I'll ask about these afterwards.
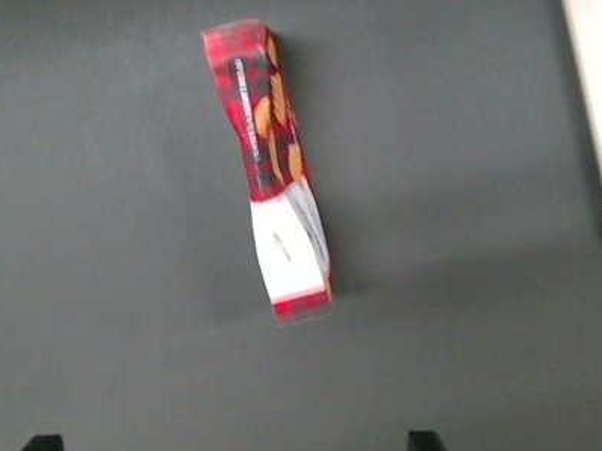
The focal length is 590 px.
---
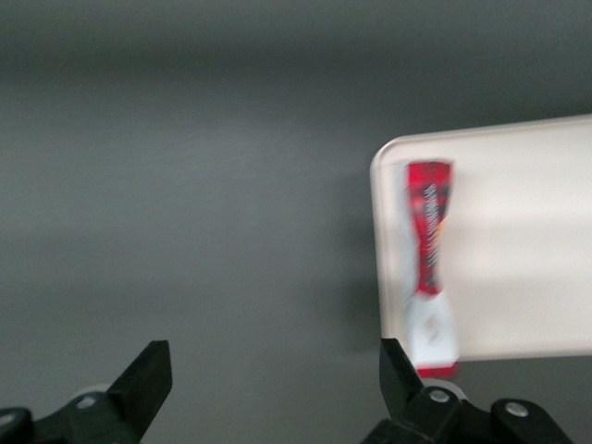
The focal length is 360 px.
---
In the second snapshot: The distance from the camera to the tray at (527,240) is 41.5 centimeters.
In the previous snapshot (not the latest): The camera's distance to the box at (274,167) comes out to 43.3 centimeters.
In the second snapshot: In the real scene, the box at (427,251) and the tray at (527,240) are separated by 18.0 centimeters, point to point.
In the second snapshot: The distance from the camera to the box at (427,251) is 31.9 centimeters.
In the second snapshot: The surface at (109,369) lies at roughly 49.5 centimeters from the camera.
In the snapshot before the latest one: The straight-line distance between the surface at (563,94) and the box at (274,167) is 25.1 centimeters.
